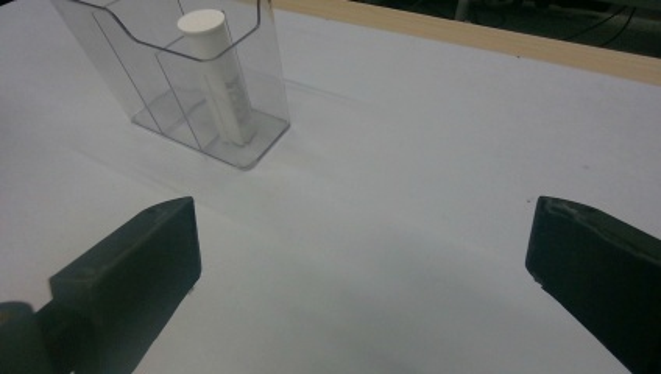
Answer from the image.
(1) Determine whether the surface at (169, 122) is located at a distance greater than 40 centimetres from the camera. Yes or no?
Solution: No
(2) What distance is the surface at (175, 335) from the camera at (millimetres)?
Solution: 170 millimetres
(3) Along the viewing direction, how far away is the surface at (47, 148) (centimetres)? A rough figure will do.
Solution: 26 centimetres
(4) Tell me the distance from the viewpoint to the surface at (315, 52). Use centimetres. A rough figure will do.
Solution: 33 centimetres
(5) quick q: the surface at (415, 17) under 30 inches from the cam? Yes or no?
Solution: Yes
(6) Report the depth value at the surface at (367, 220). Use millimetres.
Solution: 209 millimetres
